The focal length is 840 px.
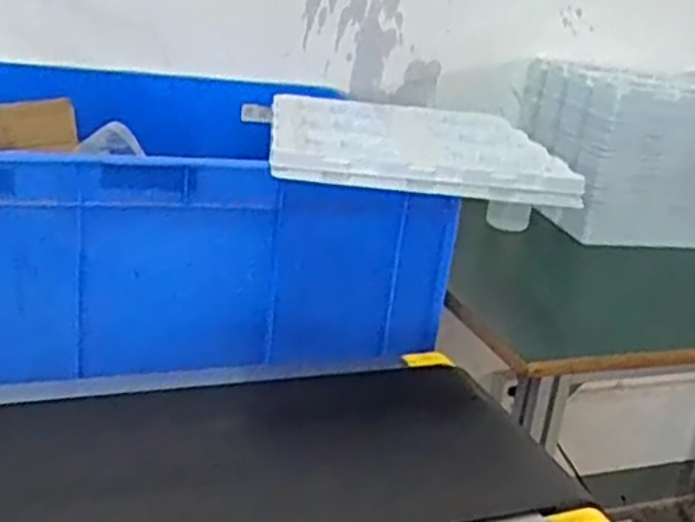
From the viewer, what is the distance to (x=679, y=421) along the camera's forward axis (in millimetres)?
1731

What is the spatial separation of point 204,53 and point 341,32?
20.2 centimetres

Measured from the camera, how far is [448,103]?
133.0 centimetres

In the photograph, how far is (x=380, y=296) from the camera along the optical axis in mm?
869

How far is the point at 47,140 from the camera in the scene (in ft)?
3.406

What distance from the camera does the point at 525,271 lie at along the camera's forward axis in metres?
1.218

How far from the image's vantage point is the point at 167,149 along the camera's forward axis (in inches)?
44.63

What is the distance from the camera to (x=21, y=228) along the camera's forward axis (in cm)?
72.9

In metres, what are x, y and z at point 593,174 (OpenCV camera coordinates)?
(0.348, -0.123, 1.179)

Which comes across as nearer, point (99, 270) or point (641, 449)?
point (99, 270)

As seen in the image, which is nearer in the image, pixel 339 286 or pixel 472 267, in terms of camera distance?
pixel 339 286

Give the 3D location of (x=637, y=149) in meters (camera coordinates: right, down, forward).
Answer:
(0.394, -0.152, 1.128)

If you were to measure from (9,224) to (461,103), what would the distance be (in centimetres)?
78.5

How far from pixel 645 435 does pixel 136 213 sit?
4.453 ft

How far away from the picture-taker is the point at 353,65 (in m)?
1.254

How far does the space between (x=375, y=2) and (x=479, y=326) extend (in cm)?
57.5

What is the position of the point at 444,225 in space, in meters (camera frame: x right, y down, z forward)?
(0.100, -0.036, 0.860)

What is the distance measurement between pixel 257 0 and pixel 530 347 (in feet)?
2.117

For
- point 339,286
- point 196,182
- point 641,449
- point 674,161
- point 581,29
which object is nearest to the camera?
point 196,182

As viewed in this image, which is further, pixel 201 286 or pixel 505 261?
pixel 505 261

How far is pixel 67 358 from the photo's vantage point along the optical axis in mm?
781

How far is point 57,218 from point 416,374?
13.25 inches

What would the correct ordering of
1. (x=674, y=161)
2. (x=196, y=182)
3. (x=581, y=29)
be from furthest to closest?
(x=581, y=29), (x=674, y=161), (x=196, y=182)
